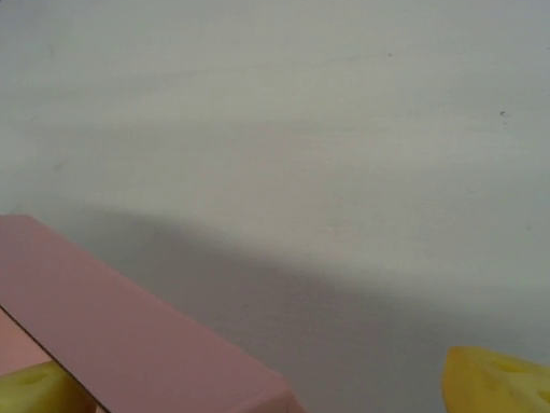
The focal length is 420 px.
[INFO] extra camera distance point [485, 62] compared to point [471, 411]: 8 inches
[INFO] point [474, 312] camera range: 8 inches
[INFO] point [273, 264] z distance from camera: 9 inches
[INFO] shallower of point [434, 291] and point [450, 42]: point [434, 291]
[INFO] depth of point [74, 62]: 18 inches
